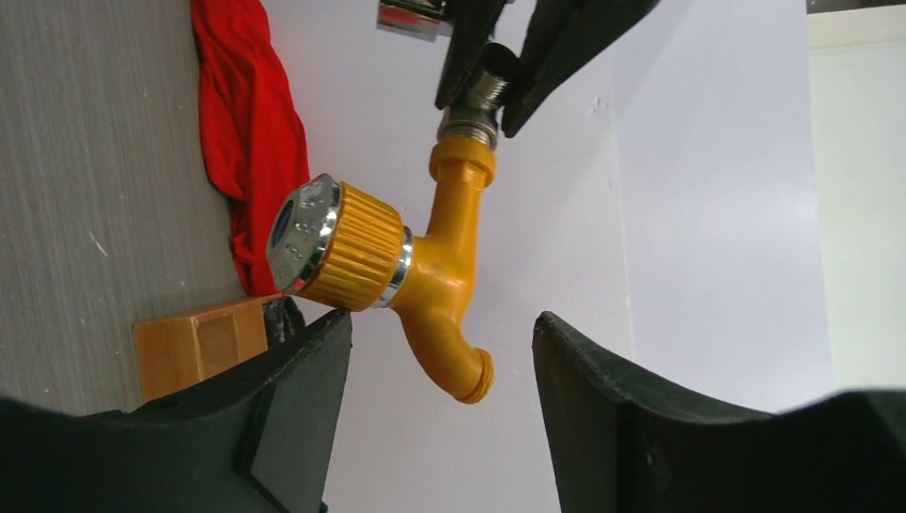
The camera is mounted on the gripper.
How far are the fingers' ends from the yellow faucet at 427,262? 0.018 m
